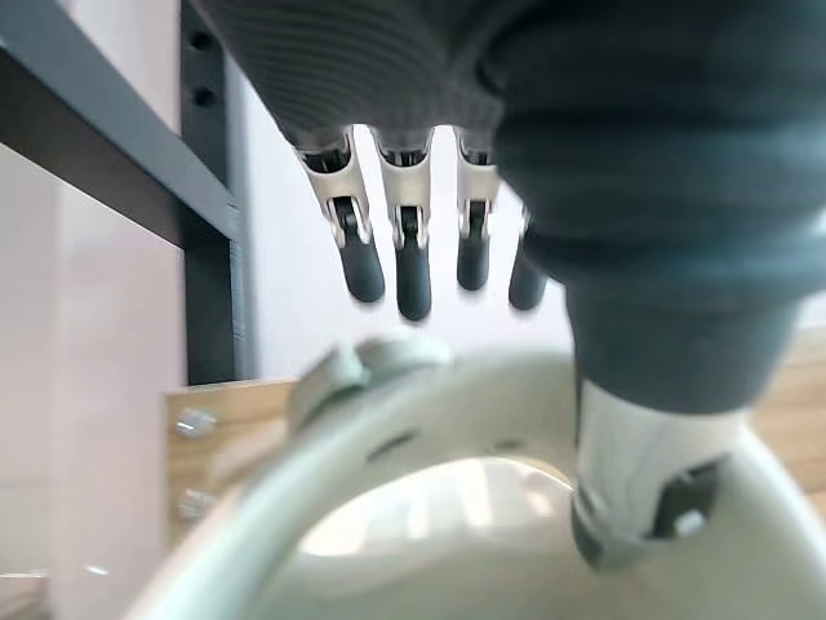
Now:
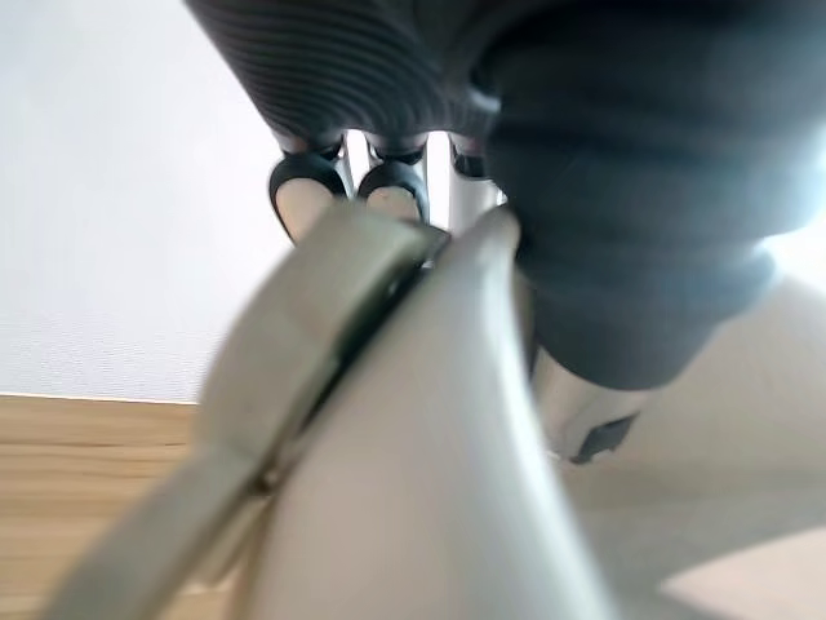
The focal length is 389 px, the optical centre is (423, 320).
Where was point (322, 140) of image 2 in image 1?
on the gripper
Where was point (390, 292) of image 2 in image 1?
moved
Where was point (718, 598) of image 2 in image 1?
out of view
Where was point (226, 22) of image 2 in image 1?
on the gripper
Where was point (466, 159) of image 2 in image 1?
on the gripper
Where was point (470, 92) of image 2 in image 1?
on the gripper
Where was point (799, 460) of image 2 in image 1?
out of view
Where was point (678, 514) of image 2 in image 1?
out of view
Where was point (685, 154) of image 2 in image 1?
on the gripper
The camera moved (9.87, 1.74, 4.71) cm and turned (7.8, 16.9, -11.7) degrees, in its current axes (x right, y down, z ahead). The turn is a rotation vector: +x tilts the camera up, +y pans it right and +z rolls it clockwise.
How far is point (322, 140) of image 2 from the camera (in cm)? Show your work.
Same point in image 1: it moves with the camera, so can't triangulate
Depth by eye ≈ 11.2 cm
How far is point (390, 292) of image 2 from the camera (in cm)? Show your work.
Same point in image 1: it moved, so can't triangulate
Depth by eye ≈ 8.2 cm
